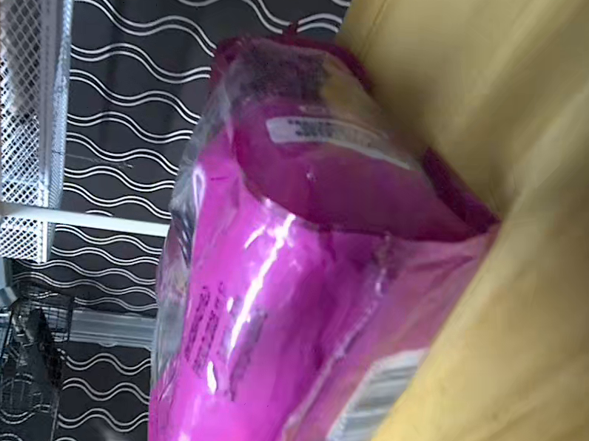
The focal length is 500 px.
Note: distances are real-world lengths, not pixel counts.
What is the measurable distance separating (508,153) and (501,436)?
0.066 meters

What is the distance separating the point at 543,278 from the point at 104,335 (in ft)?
2.568

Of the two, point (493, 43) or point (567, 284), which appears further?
point (493, 43)

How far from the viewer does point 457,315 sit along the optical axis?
0.487 feet

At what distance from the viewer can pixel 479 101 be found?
5.92 inches

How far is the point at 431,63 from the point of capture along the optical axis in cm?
17.4

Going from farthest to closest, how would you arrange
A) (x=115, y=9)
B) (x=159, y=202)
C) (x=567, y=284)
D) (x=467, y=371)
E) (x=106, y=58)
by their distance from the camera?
1. (x=159, y=202)
2. (x=106, y=58)
3. (x=115, y=9)
4. (x=467, y=371)
5. (x=567, y=284)

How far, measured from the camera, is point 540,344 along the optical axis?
123mm

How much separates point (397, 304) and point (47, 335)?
0.649 m

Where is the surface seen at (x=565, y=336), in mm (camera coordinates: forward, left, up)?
(118, -57, -23)

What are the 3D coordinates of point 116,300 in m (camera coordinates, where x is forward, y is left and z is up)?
(0.776, 0.292, -0.120)

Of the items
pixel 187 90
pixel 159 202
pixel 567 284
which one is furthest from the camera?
pixel 159 202

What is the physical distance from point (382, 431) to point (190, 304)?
0.259ft

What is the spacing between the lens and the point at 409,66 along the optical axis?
187 mm

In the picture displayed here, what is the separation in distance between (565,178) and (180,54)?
1.246 feet

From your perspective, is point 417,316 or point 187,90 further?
point 187,90

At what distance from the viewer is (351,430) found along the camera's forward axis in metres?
0.162

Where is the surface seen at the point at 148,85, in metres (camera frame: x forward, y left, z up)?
(0.461, 0.145, 0.124)

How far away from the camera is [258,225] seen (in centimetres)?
11.7

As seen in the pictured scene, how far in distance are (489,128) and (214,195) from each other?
7.9 cm

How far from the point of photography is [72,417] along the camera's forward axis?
72.3 cm

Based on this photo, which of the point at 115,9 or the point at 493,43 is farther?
the point at 115,9

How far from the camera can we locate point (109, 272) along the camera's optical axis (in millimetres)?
716
